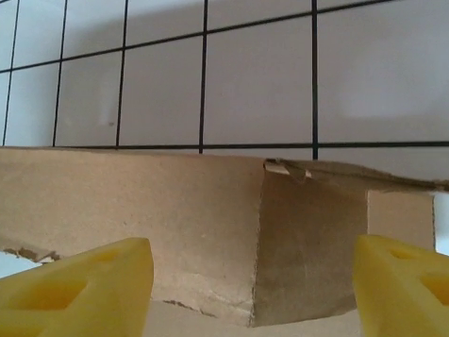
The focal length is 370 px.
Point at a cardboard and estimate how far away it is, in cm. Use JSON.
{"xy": [254, 235], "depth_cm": 10.9}
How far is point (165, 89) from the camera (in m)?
0.34
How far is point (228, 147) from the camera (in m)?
0.30
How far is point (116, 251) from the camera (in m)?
0.08
